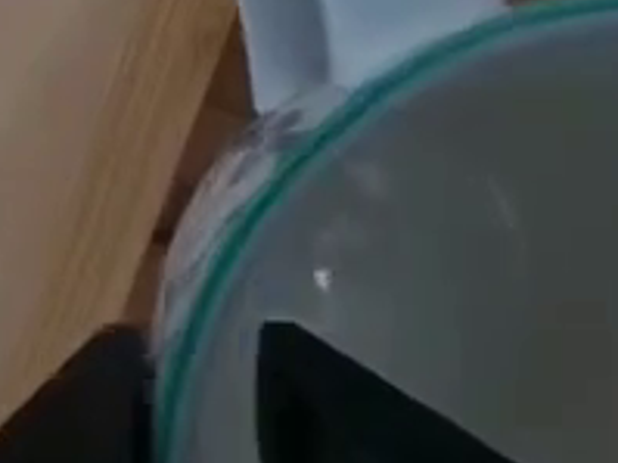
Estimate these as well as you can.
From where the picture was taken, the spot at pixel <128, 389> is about 3.4 inches away.
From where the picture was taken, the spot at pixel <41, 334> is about 7.4 inches away.
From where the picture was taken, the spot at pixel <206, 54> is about 7.1 inches away.
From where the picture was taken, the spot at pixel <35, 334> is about 7.4 inches away.
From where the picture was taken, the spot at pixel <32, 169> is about 7.5 inches away.
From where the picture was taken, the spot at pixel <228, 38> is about 7.3 inches away.
